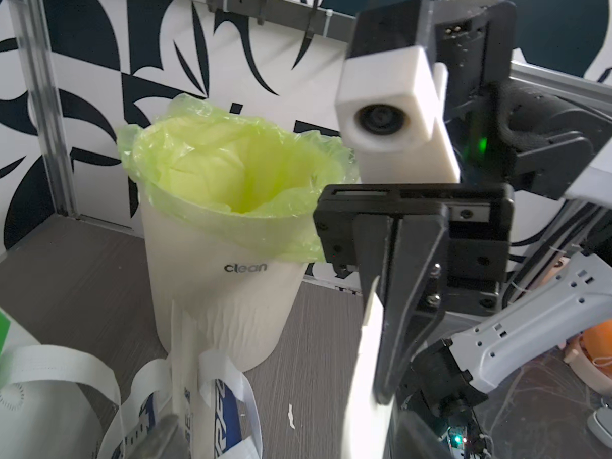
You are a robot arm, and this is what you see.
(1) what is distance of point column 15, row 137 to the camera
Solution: Somewhere near 587 millimeters.
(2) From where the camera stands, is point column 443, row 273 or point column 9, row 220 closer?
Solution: Point column 443, row 273 is closer to the camera.
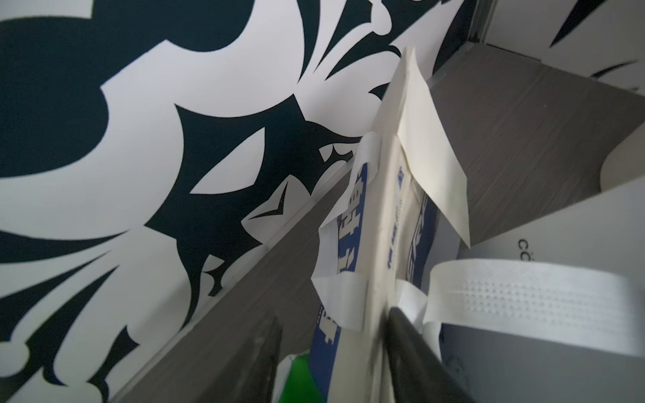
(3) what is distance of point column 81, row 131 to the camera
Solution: Somewhere near 179 millimeters.
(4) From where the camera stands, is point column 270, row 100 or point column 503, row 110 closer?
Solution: Point column 270, row 100 is closer to the camera.
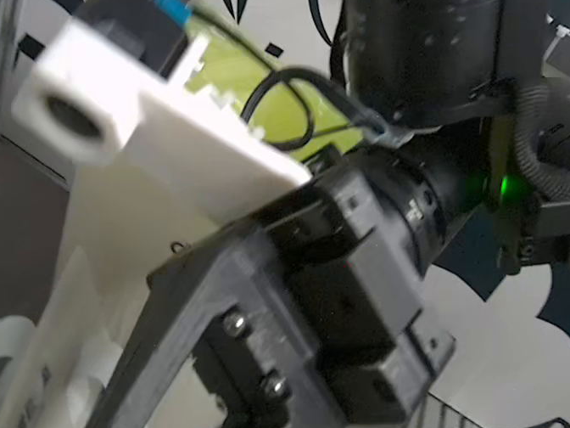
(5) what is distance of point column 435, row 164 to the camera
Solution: Somewhere near 224 millimeters.
